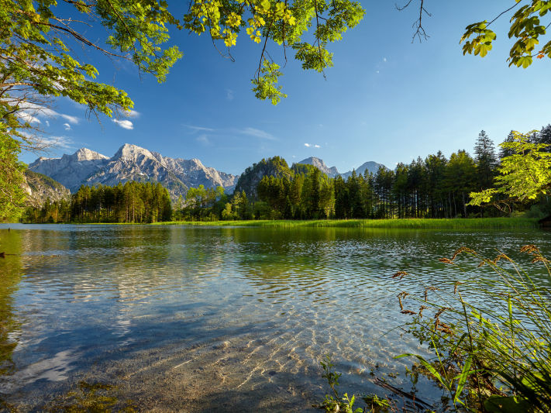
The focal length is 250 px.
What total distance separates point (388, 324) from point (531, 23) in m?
6.36

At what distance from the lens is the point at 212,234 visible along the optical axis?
44.6 meters

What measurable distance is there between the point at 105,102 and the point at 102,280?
27.3 feet

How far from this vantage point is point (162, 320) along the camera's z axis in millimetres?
6895

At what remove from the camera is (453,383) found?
389cm

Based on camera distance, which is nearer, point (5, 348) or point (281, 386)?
point (281, 386)

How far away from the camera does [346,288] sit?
10.0 metres

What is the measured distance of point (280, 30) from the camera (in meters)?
5.87

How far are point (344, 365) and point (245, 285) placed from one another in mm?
6634

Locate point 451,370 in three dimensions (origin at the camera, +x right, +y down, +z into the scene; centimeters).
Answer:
(291, 272, 415)

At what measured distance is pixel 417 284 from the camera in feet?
33.8

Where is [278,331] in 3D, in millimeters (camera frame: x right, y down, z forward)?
(79, 3103, 6196)

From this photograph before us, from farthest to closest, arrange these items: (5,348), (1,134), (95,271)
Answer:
1. (95,271)
2. (1,134)
3. (5,348)

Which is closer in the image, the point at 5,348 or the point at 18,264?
the point at 5,348

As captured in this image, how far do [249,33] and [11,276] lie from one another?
15749mm

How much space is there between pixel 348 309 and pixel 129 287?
8.60 m

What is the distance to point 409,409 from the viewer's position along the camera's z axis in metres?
3.42

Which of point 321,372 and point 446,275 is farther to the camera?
point 446,275

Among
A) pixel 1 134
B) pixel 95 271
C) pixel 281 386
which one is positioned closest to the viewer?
pixel 281 386

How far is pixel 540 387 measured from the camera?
263 cm

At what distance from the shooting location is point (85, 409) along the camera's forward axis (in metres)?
3.42

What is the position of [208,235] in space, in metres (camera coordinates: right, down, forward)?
(-10.97, 4.90, 41.07)

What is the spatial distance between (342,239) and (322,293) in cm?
2280
